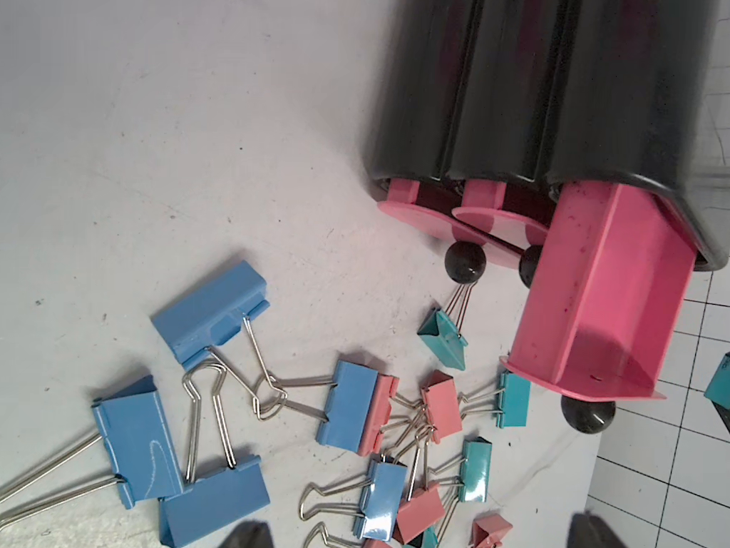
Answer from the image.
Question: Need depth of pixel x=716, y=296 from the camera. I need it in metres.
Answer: about 0.750m

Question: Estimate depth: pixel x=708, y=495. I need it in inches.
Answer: about 26.7in

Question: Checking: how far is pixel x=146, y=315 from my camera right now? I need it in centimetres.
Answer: about 23.3cm

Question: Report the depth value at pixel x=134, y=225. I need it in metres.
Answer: about 0.223m

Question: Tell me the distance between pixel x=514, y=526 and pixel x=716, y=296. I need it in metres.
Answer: about 0.514m

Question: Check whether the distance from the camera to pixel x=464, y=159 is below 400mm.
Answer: yep

